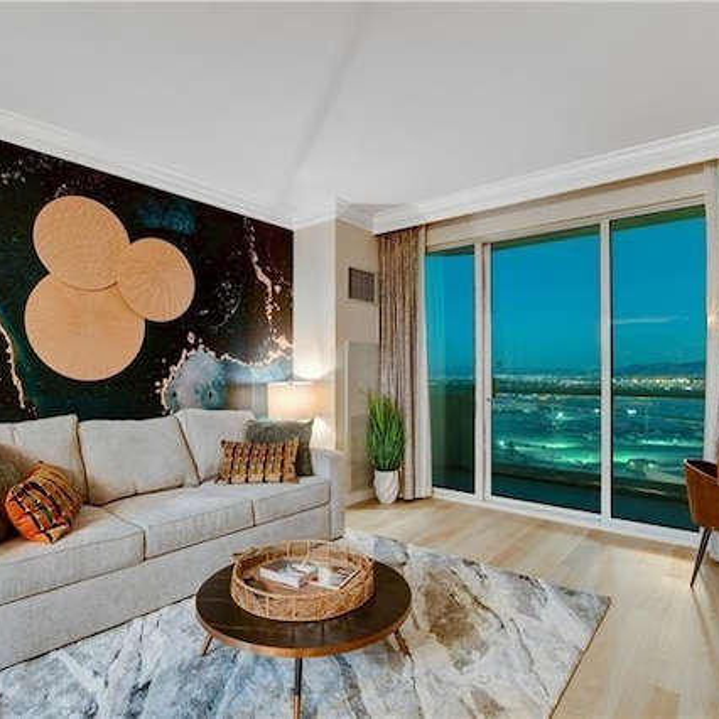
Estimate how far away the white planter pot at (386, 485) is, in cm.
462.5
